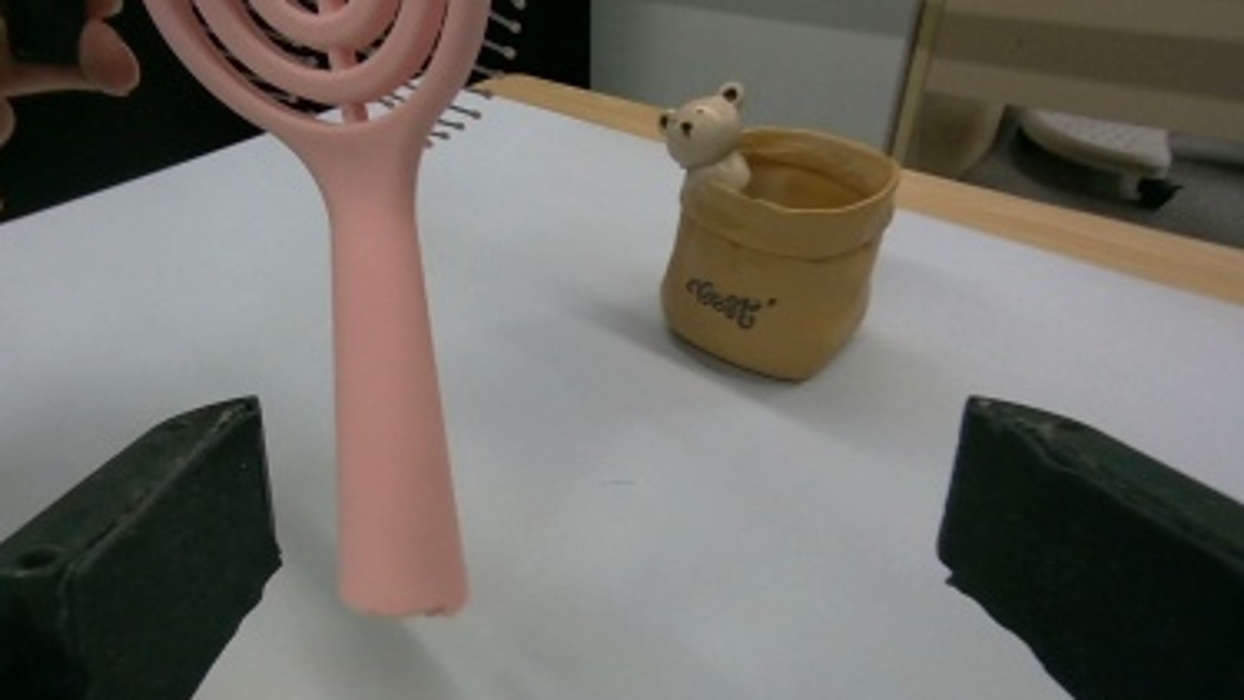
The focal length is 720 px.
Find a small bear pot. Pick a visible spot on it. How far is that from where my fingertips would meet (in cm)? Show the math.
Where the fingertips would meet: at (596, 419), depth ≈ 11.2 cm
Small bear pot: at (777, 243), depth ≈ 25.3 cm
Forward = object depth - fingertip depth = 25.3 - 11.2 = 14.1 cm
Right of the fingertips ≈ 7.5 cm
Down from the fingertips ≈ -5.3 cm
Straight-line distance = √(forward² + right² + down²) = √(14.1² + 7.5² + (-5.3)²) = 16.8 cm
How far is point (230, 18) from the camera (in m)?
0.142
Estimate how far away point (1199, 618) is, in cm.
6.3
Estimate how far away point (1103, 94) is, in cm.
114.8
